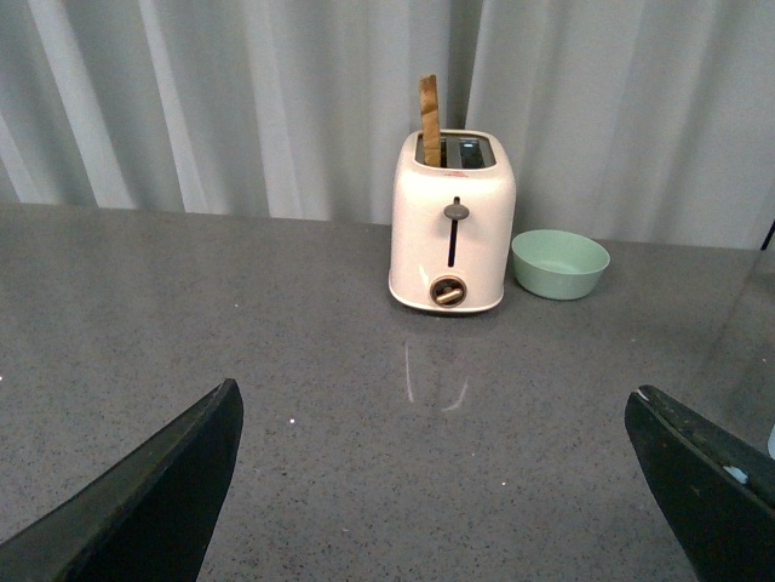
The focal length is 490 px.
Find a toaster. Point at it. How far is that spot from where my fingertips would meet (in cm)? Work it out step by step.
Where the fingertips would meet: pixel (429, 399), depth ≈ 10.2 cm
Toaster: pixel (453, 209), depth ≈ 46.2 cm
Ahead = object depth − fingertip depth = 46.2 − 10.2 = 36.0 cm
Right of the fingertips ≈ 5.4 cm
Down from the fingertips ≈ -10.6 cm
Straight-line distance = √(ahead² + right² + down²) = √(36.0² + 5.4² + (-10.6)²) = 37.9 cm
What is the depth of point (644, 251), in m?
0.73
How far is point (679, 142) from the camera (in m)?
0.66
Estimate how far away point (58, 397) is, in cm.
44.3
